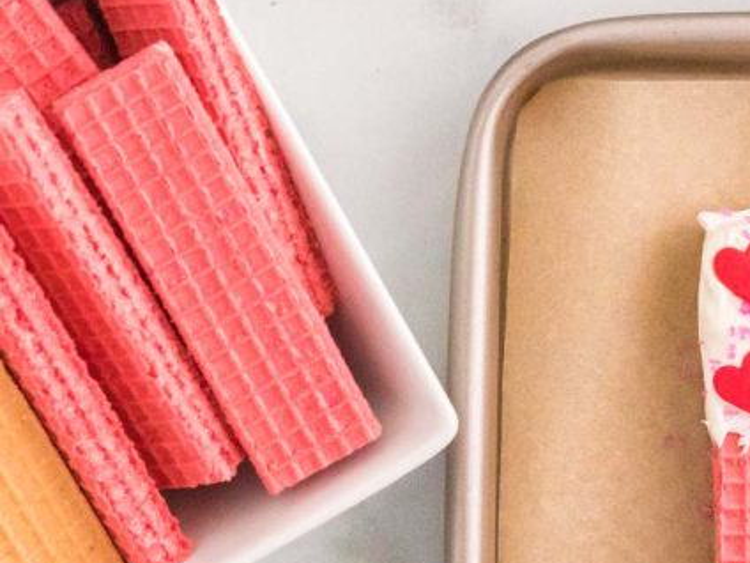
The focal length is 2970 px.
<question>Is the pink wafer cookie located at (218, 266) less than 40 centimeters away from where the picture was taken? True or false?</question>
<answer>false</answer>
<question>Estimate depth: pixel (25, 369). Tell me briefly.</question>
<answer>I'd say 54 centimeters.</answer>
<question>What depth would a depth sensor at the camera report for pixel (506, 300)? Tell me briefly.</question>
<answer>58 centimeters, roughly.</answer>
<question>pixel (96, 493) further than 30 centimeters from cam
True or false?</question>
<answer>true</answer>
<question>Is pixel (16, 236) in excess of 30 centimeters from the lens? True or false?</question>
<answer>true</answer>
